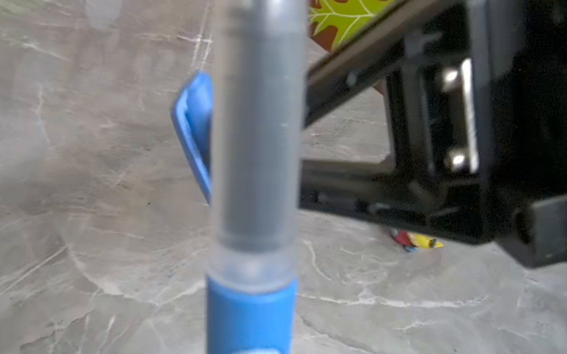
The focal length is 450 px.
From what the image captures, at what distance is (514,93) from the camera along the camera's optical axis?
4.81 inches

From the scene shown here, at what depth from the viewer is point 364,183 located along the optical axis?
0.477 feet

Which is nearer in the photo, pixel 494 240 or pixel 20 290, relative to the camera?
pixel 494 240

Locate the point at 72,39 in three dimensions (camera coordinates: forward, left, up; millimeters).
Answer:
(464, 226, 136)

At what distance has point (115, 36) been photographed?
19.51 inches

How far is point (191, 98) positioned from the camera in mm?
137

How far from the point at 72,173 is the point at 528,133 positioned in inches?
12.81

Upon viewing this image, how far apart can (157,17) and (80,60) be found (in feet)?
0.465

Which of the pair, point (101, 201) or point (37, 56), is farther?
point (37, 56)

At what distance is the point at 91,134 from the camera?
0.384m

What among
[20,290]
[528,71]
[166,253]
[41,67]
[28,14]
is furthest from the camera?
[28,14]

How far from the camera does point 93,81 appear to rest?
1.417 ft

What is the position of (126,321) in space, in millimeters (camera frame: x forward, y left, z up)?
(284, 106, -91)

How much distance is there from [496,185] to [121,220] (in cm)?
28.0

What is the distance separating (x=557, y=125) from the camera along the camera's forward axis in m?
0.112

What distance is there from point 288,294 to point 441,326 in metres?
0.381

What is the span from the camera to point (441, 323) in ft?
1.301

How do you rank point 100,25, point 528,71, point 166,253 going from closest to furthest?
point 528,71 → point 166,253 → point 100,25

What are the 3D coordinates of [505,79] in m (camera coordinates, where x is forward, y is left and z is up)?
(0.121, -0.054, 0.022)

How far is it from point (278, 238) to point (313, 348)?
29.9 centimetres

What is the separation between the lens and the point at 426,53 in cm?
12.2

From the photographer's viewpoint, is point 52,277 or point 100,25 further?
point 100,25
